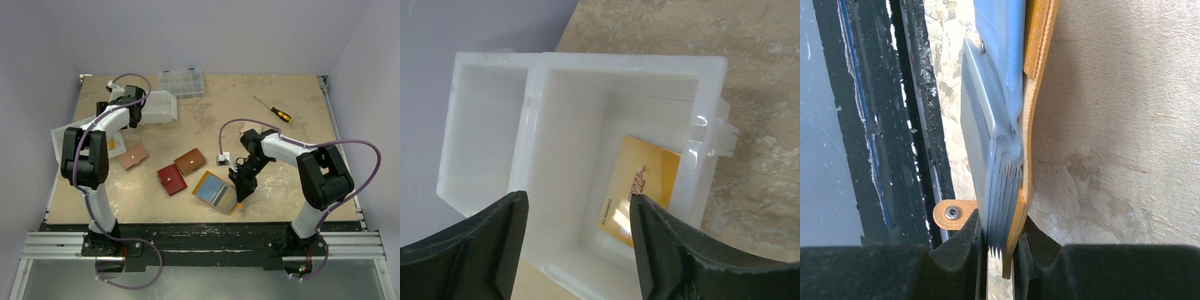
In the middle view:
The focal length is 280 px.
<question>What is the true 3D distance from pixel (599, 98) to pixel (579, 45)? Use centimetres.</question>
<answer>Approximately 7.6 centimetres</answer>
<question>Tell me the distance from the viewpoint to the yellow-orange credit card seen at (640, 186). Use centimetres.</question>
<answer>Approximately 22.4 centimetres</answer>
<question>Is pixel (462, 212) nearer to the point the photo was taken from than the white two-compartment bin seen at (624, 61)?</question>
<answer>No</answer>
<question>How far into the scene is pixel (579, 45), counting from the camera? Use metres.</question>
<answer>Approximately 0.275 metres</answer>
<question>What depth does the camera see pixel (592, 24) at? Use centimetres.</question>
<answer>Approximately 26.8 centimetres</answer>
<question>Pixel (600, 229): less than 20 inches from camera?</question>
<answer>Yes</answer>
